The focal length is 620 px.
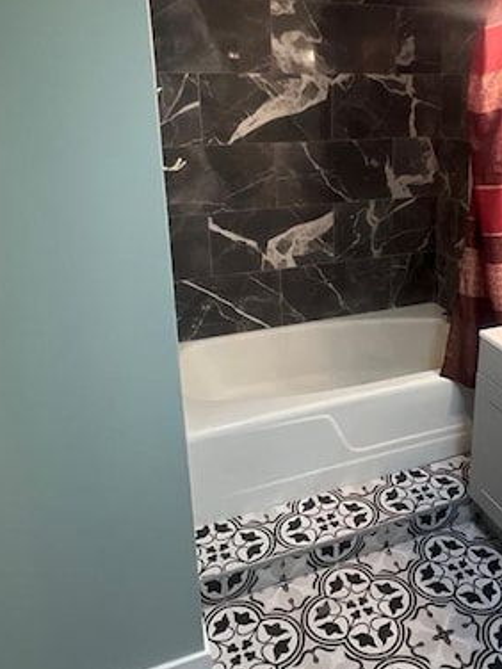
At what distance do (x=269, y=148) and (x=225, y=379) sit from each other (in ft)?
3.68

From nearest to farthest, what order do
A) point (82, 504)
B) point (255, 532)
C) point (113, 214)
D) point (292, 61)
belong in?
point (113, 214)
point (82, 504)
point (255, 532)
point (292, 61)

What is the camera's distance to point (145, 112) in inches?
48.9

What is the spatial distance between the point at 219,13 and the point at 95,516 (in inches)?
79.9

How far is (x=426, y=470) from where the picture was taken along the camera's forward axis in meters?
2.48

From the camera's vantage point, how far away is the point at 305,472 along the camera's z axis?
7.84ft

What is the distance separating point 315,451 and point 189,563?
79 cm

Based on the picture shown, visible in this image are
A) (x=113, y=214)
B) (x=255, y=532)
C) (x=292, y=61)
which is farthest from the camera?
(x=292, y=61)

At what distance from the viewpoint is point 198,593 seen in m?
1.75

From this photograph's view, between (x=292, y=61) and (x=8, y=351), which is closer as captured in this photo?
(x=8, y=351)

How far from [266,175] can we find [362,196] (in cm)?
50

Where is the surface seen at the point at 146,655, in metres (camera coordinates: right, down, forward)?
(-0.24, 0.81, 1.79)

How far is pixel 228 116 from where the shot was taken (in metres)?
2.69

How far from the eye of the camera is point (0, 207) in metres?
1.26

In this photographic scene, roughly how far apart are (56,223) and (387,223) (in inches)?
81.9

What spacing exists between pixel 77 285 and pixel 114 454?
416 mm

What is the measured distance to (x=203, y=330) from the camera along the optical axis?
3.06 metres

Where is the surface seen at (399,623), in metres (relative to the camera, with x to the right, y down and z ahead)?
(0.47, 0.87, 1.96)

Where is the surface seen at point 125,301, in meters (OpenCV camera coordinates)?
(-0.25, -0.08, 1.39)

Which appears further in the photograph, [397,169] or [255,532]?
[397,169]

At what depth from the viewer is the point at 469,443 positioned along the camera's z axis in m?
2.58

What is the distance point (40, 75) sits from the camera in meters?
1.18
